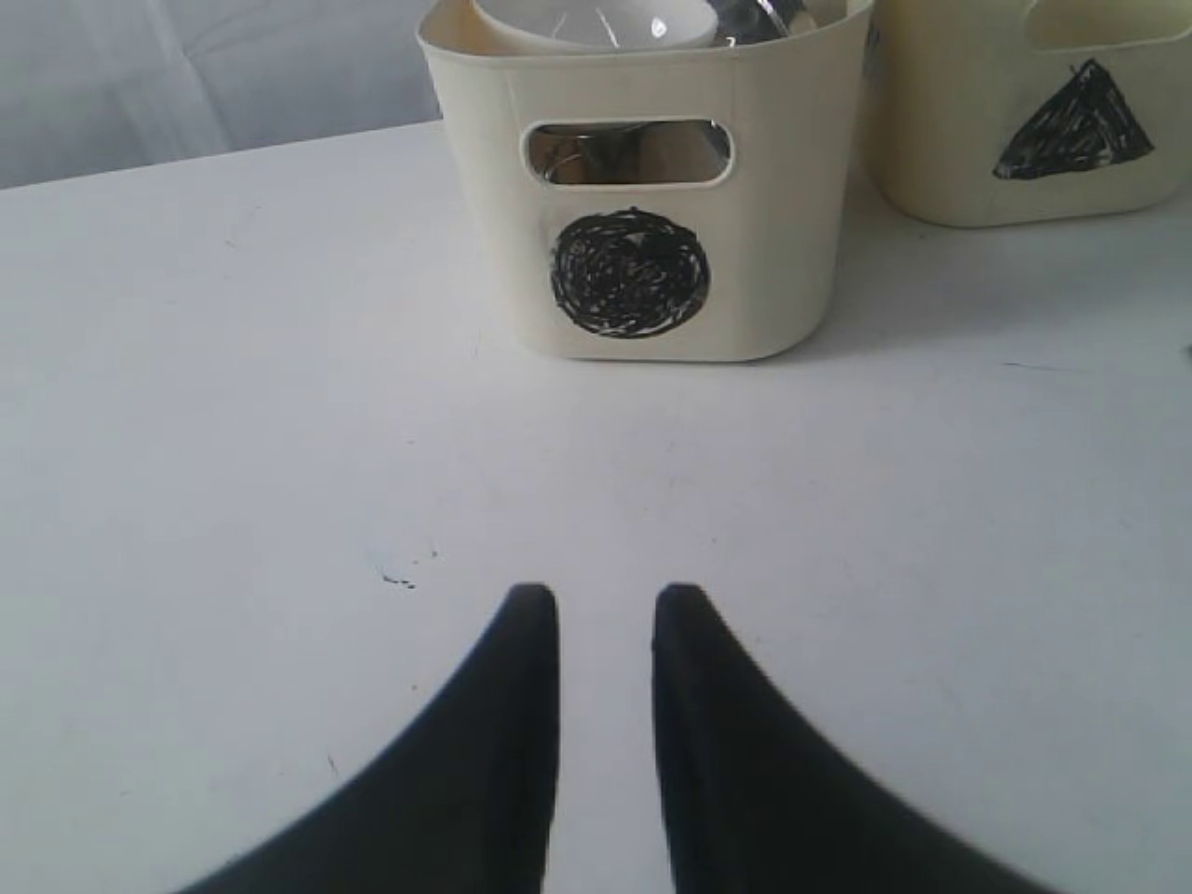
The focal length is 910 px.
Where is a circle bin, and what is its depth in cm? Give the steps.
Pixel: (764, 222)
Edges: (462, 181), (844, 181)
Span in pixels = 844 - 462 = 382 px
Real span: about 15.9 cm
Depth = focal length * real span / span in pixels = 910 * 15.9 / 382 = 37.9 cm
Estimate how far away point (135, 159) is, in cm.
75.7
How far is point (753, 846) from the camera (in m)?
0.064
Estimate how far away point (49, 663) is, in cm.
33.9
